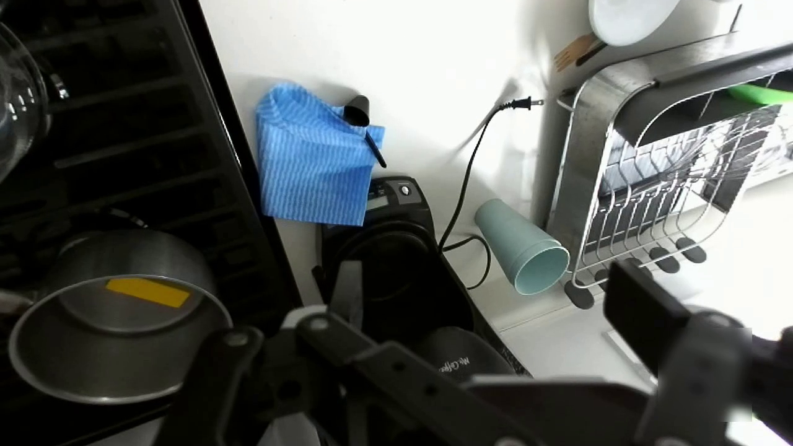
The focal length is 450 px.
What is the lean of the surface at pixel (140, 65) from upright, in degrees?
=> 86
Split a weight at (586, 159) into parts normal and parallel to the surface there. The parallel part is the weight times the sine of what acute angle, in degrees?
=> 88
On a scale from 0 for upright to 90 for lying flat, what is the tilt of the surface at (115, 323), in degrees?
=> 59
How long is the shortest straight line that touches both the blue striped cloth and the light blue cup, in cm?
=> 20.4
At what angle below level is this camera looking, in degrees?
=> 47
